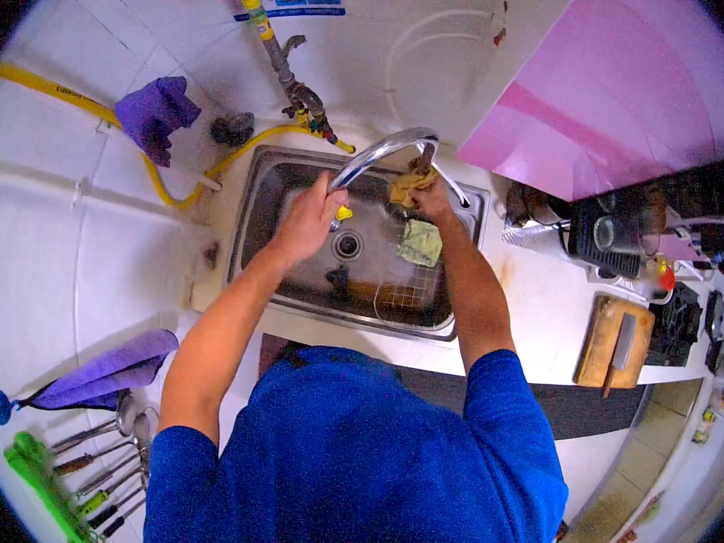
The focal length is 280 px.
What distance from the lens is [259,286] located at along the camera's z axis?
0.351 meters

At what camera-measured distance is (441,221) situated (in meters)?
0.553

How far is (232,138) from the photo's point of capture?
680 mm

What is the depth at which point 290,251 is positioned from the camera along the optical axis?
36.6 centimetres

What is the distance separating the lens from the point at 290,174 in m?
0.771

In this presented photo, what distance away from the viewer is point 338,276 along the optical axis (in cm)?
91.8

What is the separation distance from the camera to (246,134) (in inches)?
26.83

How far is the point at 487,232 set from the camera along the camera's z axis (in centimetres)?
70.7

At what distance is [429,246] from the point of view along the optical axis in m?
0.795
